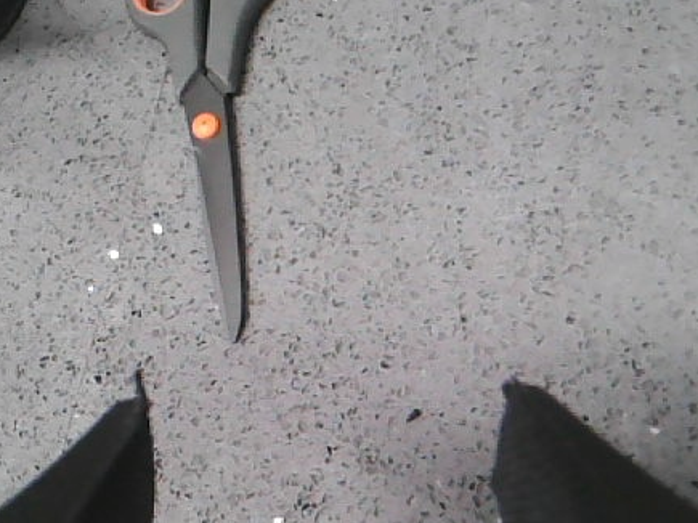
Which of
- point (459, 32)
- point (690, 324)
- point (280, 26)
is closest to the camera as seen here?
point (690, 324)

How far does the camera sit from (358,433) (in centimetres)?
23.3

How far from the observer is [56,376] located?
0.865 feet

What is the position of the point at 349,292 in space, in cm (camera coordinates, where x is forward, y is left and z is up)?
(25.0, 0.0, -1.0)

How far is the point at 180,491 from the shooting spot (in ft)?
0.783

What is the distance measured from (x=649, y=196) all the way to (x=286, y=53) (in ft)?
0.457

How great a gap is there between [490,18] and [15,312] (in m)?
0.198

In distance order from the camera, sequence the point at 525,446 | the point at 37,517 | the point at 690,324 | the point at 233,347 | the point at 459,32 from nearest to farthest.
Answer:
the point at 37,517
the point at 525,446
the point at 690,324
the point at 233,347
the point at 459,32

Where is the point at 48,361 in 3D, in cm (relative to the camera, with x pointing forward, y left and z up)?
(26.7, 10.2, -3.4)

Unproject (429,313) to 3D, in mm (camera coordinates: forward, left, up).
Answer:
(241, -25, -16)

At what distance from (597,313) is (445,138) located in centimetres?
7.7

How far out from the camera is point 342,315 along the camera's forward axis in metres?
0.248

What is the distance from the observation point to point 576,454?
0.093 meters

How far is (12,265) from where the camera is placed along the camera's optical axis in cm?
28.6

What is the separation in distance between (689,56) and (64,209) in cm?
22.2

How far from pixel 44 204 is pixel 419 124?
143mm

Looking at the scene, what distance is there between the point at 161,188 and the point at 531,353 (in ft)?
0.469

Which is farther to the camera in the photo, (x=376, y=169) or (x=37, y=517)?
(x=376, y=169)

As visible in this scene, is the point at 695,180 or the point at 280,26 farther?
the point at 280,26

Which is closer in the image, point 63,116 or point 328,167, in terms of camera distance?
point 328,167

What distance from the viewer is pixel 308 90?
0.934 feet

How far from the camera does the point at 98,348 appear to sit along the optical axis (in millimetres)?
264

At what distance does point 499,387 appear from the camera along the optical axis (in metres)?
0.228
